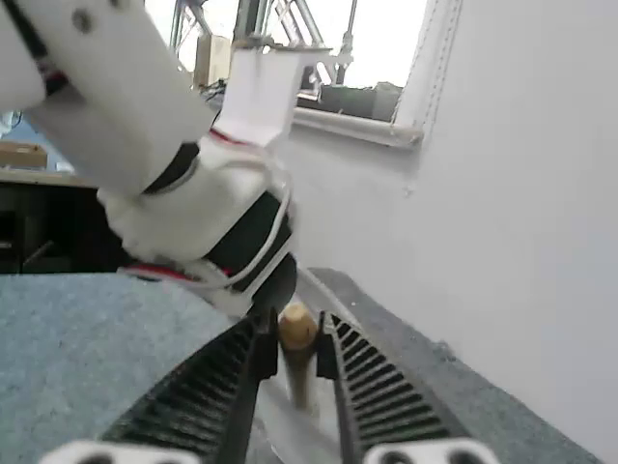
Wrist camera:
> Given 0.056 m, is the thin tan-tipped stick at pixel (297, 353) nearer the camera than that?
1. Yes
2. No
2.
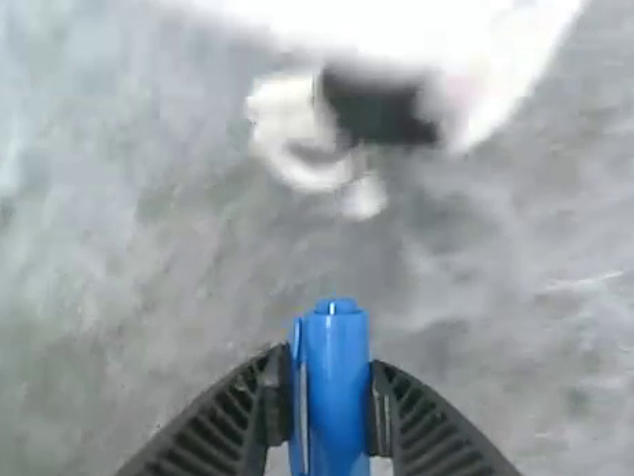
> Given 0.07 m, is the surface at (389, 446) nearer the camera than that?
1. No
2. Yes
1.
